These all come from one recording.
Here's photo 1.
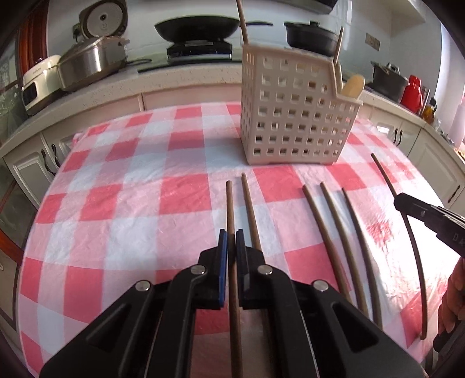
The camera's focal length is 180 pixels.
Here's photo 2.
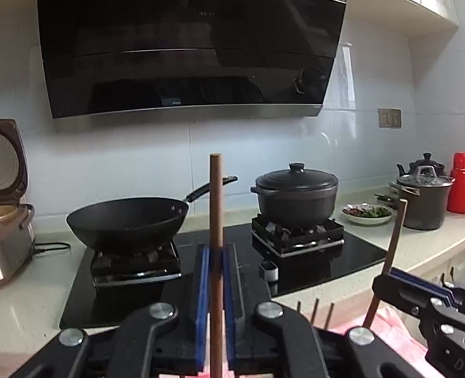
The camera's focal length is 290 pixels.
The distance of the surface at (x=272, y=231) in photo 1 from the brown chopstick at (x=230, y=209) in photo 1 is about 5cm.
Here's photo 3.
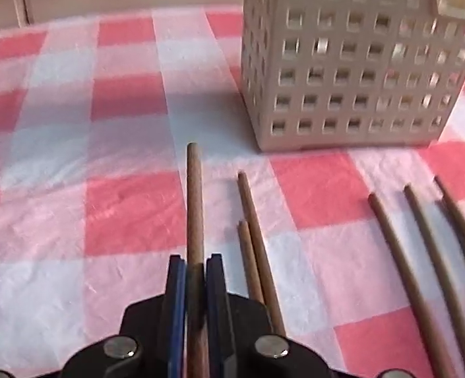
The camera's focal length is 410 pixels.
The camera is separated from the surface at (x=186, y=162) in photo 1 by 23cm.
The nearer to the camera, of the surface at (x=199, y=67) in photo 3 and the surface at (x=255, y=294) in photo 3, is the surface at (x=255, y=294) in photo 3.
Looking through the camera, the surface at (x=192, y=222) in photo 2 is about 101cm away.
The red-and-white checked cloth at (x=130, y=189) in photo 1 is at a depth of 19cm.
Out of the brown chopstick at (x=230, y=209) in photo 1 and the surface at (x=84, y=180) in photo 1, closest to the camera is the brown chopstick at (x=230, y=209) in photo 1.
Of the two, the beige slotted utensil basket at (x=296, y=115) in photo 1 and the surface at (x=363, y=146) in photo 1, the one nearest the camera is the beige slotted utensil basket at (x=296, y=115) in photo 1.
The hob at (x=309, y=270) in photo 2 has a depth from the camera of 66cm.
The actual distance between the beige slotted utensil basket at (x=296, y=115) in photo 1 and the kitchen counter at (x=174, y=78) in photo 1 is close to 28cm.
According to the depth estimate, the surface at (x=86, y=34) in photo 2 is 61cm from the camera.
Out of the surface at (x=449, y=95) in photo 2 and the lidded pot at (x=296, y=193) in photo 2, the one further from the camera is the surface at (x=449, y=95) in photo 2.
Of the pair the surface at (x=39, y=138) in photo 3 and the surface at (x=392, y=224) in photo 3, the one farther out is the surface at (x=39, y=138) in photo 3.
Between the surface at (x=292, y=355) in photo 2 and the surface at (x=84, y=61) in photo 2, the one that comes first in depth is the surface at (x=292, y=355) in photo 2.
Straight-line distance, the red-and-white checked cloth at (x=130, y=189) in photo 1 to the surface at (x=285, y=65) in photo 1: 22cm.
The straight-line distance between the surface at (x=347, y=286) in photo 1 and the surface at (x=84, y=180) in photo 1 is 35cm.
